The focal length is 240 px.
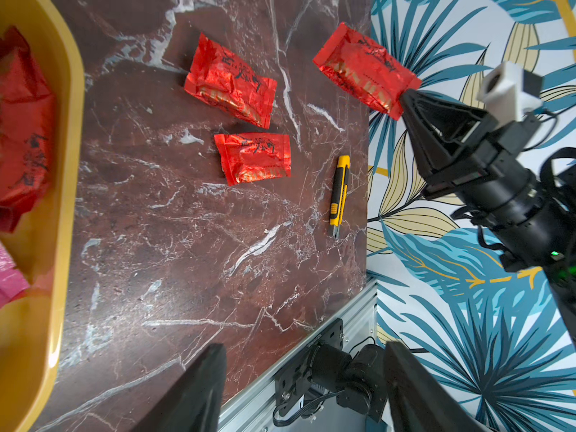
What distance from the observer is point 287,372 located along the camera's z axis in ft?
1.271

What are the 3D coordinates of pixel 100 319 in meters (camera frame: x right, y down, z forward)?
(-0.156, 0.081, 0.213)

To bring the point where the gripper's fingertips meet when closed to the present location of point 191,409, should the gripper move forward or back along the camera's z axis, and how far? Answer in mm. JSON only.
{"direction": "back", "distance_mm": 26}

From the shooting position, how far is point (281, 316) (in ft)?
1.265

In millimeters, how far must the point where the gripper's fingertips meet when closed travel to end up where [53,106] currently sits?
180

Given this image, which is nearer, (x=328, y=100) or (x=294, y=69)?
(x=294, y=69)

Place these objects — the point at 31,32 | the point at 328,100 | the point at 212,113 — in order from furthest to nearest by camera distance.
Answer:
the point at 328,100 > the point at 212,113 > the point at 31,32

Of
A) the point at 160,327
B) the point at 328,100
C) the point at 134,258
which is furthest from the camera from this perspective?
the point at 328,100

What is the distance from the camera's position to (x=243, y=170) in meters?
0.284

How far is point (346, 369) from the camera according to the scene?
38.3 cm

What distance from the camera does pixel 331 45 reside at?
24.4 cm

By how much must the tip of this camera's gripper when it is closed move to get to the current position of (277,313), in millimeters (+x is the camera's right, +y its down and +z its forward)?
(-22, 92, 283)

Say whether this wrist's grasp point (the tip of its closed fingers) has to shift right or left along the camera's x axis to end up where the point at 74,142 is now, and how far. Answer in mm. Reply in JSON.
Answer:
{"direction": "left", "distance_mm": 125}

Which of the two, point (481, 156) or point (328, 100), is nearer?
point (481, 156)

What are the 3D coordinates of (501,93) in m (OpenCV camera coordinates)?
(0.221, -0.119, 0.234)

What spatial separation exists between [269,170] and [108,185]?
0.520 feet

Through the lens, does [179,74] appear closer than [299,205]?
Yes

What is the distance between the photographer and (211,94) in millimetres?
250

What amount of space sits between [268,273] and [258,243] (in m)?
0.048

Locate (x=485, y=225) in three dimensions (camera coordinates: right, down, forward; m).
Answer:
(0.201, 0.009, 0.232)

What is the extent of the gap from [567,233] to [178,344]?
389 mm

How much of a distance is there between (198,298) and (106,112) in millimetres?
186

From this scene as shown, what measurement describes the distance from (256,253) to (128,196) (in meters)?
0.165

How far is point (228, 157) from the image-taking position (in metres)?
0.277

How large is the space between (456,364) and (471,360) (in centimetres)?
3.7

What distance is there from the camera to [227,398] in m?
0.317

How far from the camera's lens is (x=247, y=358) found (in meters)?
0.338
